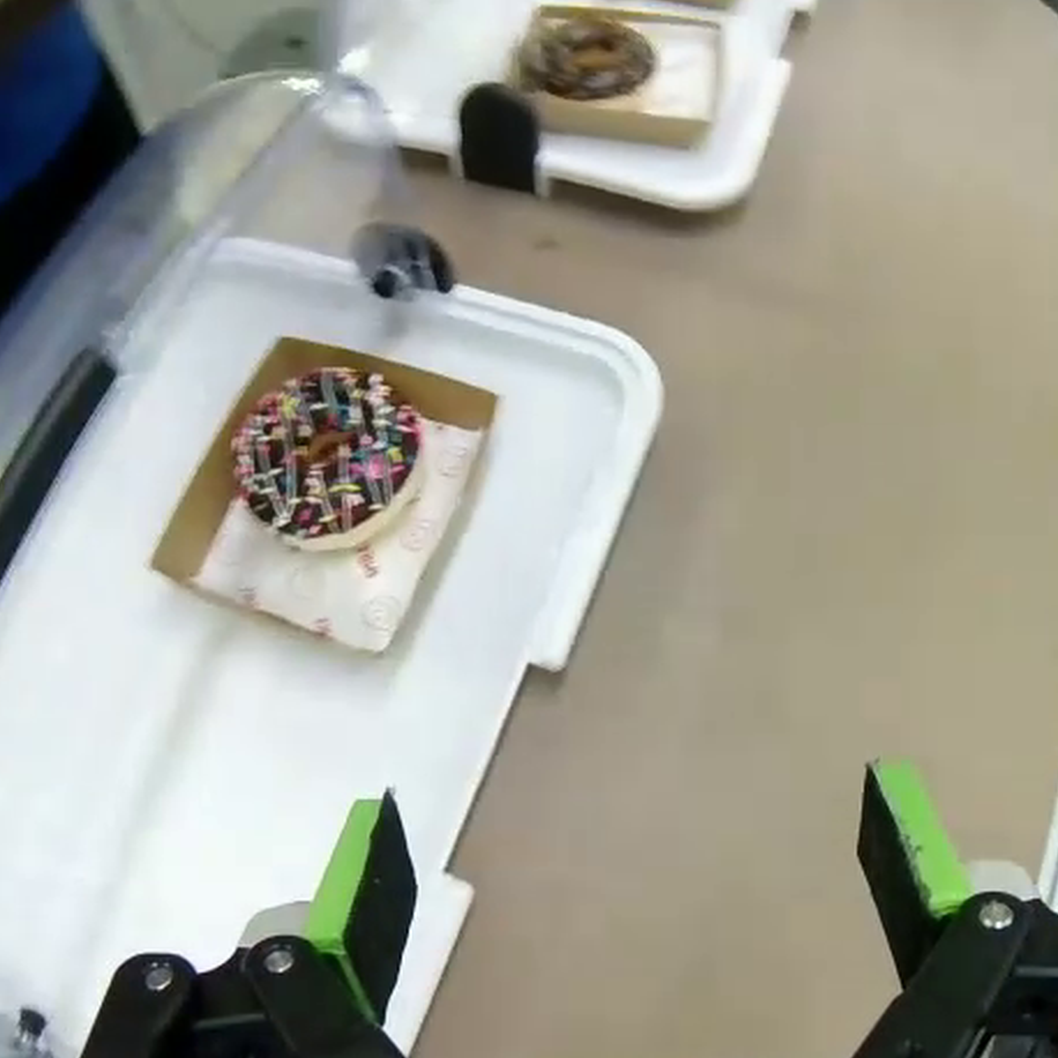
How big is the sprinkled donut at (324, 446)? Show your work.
Real span ~ 8.7 cm
Edge pixels: (261, 519), (394, 395)
Span in pixels = sqrt((394 - 261)**2 + (519 - 395)**2) = 182 px
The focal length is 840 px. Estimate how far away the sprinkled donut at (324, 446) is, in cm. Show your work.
Depth = focal length * real span / span in pixels = 840 * 8.7 / 182 = 40.2 cm
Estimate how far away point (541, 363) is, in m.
0.434
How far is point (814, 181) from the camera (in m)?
0.515
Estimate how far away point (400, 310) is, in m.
0.444
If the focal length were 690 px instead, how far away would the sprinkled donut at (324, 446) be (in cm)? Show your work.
Depth = focal length * real span / span in pixels = 690 * 8.7 / 182 = 33.0 cm
